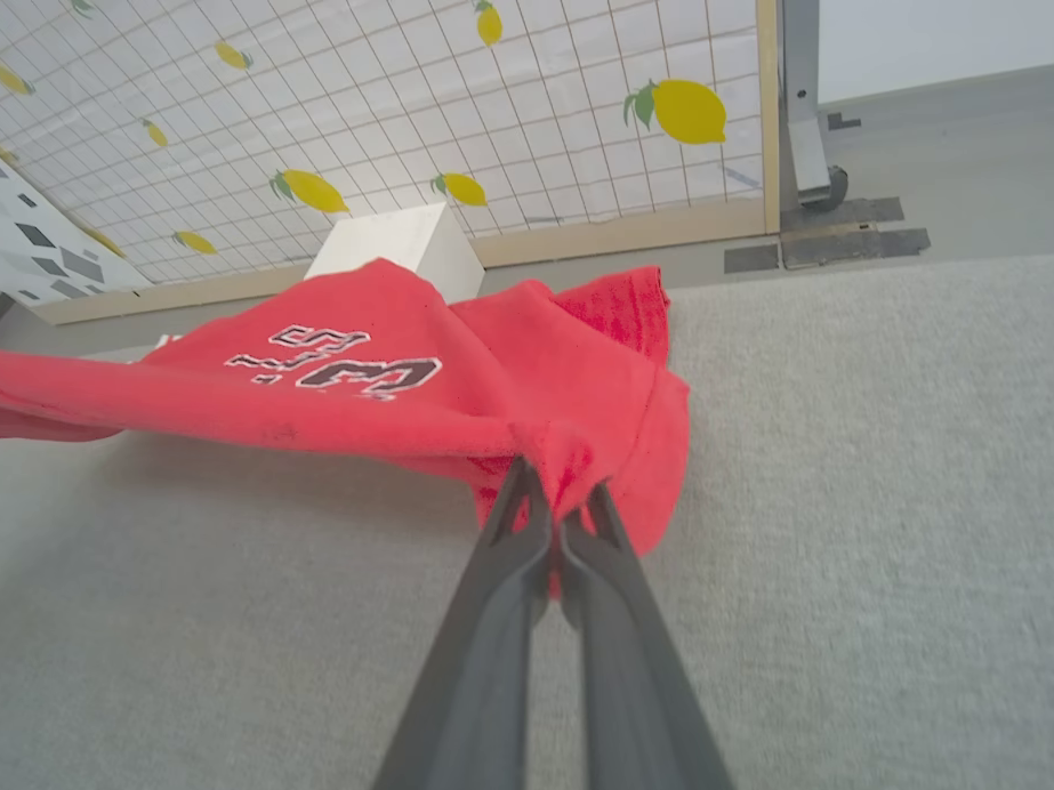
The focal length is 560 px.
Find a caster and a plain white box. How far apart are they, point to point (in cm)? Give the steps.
Caster: pixel (830, 201), depth ≈ 77.9 cm
Plain white box: pixel (413, 235), depth ≈ 86.0 cm
Gap in the image plane ≈ 59.7 cm
Depth gap = 86.0 - 77.9 = 8.1 cm
Straight-line distance = √(gap in the image plane² + depth gap²) = √(59.7² + 8.1²) = 60.2 cm
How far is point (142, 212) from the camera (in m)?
1.045
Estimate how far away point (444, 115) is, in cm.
75.9
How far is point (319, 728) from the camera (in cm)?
22.7
